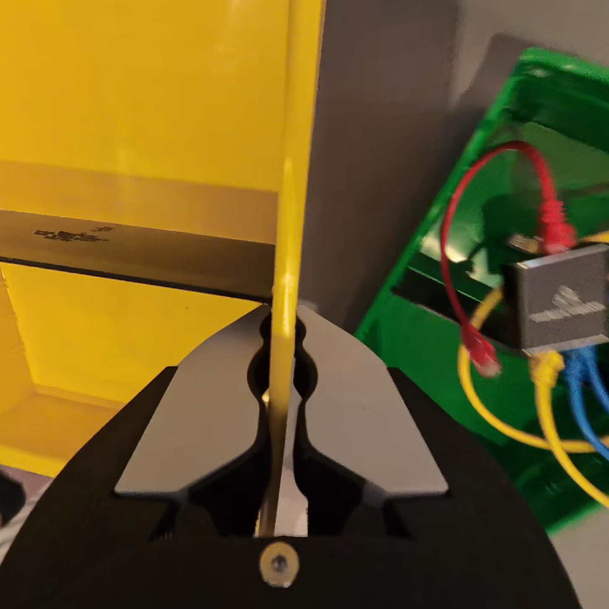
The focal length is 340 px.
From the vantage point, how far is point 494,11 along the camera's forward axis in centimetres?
25.4

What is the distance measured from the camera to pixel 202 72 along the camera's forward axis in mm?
157

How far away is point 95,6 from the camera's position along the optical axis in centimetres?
15.4

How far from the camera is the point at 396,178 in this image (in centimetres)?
30.8

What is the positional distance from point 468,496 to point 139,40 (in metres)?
0.207

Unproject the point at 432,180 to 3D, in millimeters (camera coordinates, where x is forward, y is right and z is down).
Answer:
(300, 106, -102)

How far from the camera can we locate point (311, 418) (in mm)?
78

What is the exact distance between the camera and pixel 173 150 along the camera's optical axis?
6.65 inches

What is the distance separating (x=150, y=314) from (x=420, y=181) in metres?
0.244

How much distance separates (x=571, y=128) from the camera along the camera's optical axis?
9.75 inches

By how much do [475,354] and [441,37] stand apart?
22.9 centimetres

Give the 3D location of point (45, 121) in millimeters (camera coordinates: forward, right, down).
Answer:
(173, -133, -92)

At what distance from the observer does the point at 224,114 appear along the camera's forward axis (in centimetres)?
16.0

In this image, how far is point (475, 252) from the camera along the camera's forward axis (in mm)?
308

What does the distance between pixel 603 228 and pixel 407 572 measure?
1.062ft

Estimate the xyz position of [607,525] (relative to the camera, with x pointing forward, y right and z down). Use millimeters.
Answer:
(357, 317, 235)

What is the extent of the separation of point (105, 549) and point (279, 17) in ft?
0.598

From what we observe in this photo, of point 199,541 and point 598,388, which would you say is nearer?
point 199,541

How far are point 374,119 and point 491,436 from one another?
334mm
